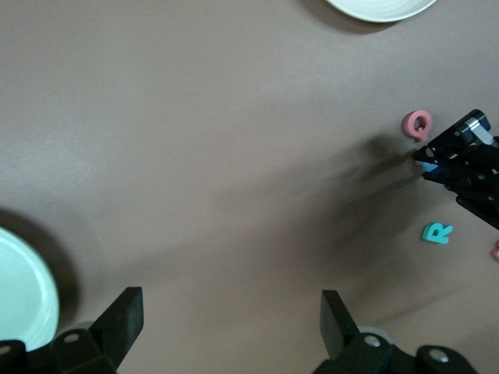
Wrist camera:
How much approach distance remains between the fingertips and the mint green plate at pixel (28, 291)? Roughly is fine. Answer: About 16 cm, forward only.
How far should the hand move laterally to line up with the mint green plate? Roughly is fine. Answer: About 24 cm left, I think.
